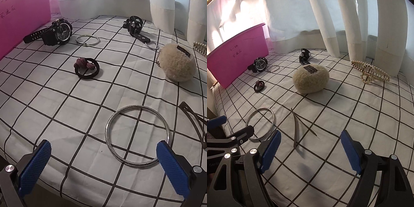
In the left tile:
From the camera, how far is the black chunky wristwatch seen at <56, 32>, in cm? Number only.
21.2
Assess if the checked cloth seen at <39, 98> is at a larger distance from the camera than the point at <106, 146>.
Yes.
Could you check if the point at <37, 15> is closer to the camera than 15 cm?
No.
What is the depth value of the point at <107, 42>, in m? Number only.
0.244
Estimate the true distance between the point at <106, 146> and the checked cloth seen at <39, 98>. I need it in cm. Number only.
11.3
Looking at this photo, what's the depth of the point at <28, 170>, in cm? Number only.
6.7
